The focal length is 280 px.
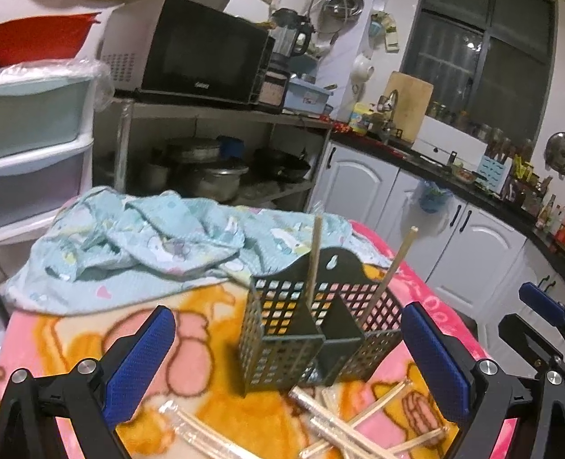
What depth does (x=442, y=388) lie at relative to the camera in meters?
0.07

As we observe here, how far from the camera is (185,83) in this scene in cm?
60.7

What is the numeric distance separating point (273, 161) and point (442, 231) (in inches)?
37.95

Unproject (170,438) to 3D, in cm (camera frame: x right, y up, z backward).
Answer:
(-10.9, -20.2, -19.8)

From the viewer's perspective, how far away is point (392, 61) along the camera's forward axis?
5.278 ft

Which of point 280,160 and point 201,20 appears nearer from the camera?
point 201,20

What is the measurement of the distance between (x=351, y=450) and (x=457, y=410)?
24.6cm

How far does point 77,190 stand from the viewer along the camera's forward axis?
0.55m

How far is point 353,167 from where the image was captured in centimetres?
145.6

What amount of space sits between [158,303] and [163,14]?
0.60 metres

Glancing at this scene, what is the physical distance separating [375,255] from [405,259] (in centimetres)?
92.1

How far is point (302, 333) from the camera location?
287 millimetres

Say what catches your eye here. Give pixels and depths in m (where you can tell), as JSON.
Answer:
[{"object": "dark mesh caddy", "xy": [284, 352]}, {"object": "pink cartoon blanket", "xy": [203, 402], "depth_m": 0.246}]

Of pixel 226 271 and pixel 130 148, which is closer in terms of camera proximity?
pixel 226 271

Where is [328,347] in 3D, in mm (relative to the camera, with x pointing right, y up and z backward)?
(46, -118, -260)

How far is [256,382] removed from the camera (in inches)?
10.49

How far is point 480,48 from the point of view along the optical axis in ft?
4.36

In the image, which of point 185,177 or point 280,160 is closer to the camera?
point 185,177
